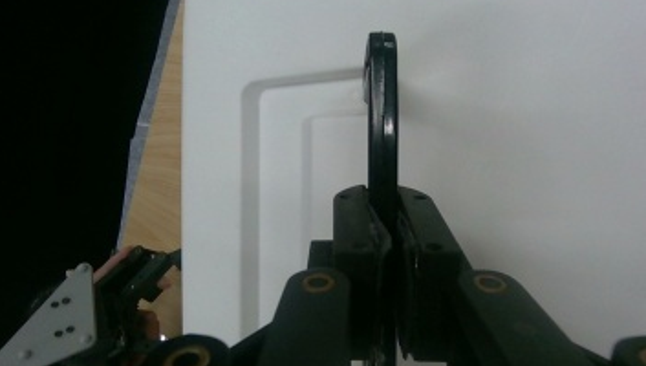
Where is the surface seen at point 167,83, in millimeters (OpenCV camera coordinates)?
(-192, -123, 507)

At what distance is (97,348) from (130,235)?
0.241m

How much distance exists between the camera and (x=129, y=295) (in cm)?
33.7

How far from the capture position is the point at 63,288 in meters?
0.298

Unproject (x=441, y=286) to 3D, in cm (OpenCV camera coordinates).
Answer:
(2.3, 2.0, 7.4)

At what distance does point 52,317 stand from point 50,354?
0.083ft

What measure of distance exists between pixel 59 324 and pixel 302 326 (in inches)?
11.56

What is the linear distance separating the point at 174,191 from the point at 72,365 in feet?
0.732

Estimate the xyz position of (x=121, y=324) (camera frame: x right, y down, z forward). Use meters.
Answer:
(-0.159, 0.113, 0.320)

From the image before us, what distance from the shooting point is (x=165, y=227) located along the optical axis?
0.484m

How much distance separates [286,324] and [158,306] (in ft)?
1.524

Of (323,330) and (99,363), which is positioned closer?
(323,330)

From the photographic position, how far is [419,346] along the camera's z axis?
2.99 inches

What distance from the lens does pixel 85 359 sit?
296 millimetres

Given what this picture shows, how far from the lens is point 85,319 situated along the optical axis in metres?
0.287

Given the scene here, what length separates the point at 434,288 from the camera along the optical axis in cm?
7.4

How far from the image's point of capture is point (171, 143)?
49.2cm

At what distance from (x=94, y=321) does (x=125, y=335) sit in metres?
0.035

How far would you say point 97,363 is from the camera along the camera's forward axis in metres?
0.300

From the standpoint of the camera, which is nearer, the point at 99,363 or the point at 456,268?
the point at 456,268
